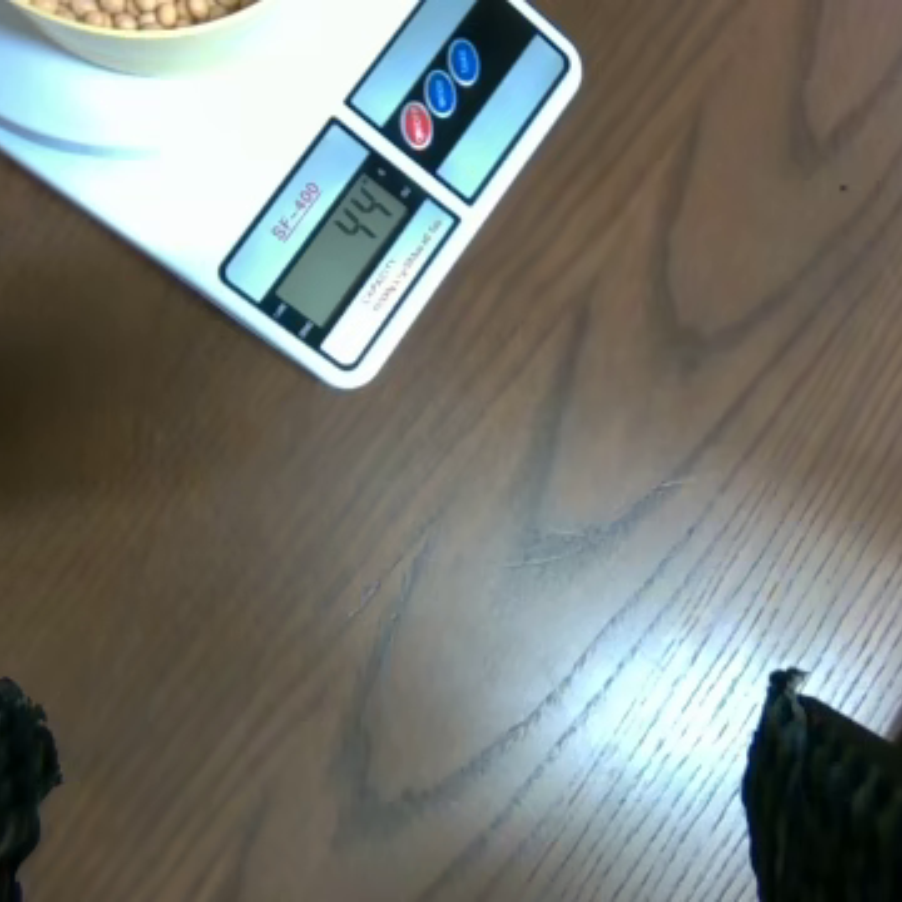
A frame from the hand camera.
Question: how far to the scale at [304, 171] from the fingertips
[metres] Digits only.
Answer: 0.220

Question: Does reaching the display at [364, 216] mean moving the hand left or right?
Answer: left

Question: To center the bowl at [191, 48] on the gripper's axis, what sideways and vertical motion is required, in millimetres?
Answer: left 59, up 74

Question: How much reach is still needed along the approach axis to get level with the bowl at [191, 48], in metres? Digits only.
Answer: 0.178

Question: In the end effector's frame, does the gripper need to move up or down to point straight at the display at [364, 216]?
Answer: up

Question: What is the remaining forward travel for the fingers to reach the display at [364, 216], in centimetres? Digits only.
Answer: 21.3

